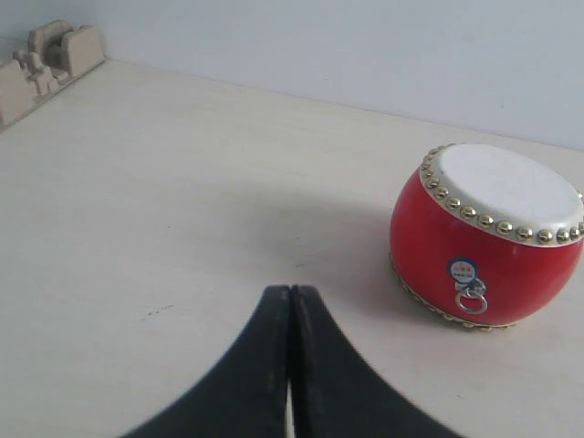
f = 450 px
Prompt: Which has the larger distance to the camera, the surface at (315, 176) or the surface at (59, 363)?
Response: the surface at (315, 176)

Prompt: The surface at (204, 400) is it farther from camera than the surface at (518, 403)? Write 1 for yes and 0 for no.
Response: 0

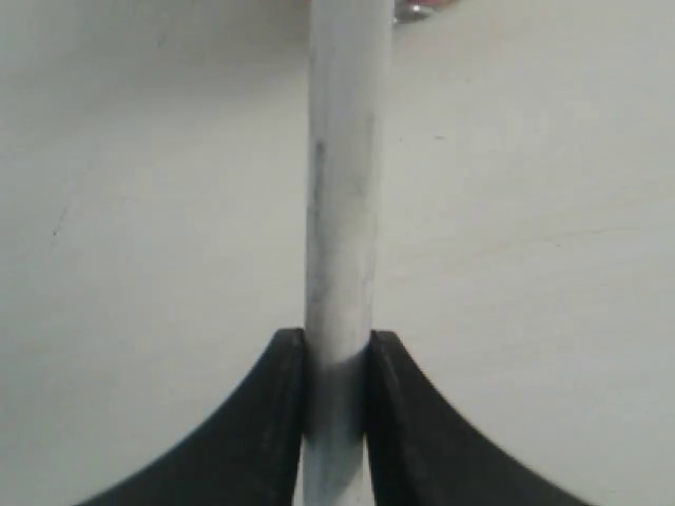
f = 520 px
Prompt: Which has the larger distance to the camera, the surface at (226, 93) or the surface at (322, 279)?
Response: the surface at (226, 93)

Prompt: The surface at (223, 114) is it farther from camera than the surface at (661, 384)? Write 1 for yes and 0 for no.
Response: 1

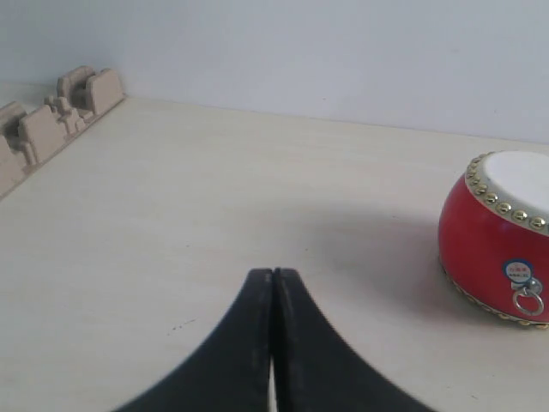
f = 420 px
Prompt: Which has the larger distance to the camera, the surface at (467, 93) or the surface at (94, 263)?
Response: the surface at (467, 93)

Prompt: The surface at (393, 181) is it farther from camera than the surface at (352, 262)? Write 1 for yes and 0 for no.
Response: 1

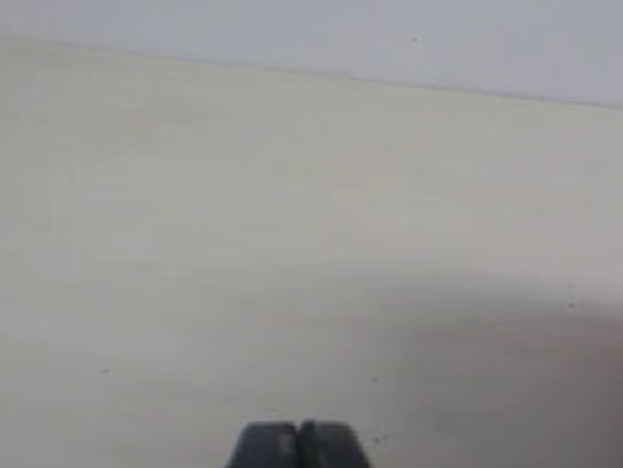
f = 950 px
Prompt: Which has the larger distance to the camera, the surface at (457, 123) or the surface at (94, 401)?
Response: the surface at (457, 123)

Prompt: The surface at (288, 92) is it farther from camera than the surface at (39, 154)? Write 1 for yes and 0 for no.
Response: 1

